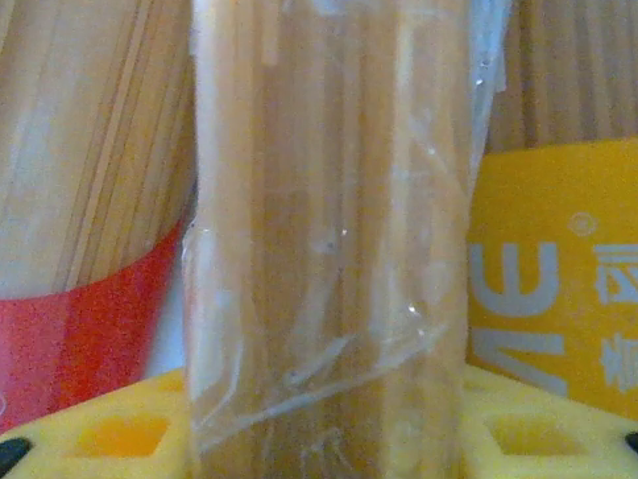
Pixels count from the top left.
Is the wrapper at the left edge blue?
No, the wrapper at the left is red.

What's the planar correction from the current tool axis to the spaghetti pack near (331, 198)? Use millimeters.
0 millimeters right, 44 millimeters up

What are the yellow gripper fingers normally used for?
They are used for grasping and holding objects.

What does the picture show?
A clear plastic pack of long, thin, tan sticks that look like dry spaghetti sits between yellow gripper fingers, with similar packs with red and yellow-orange wrapping on either side.

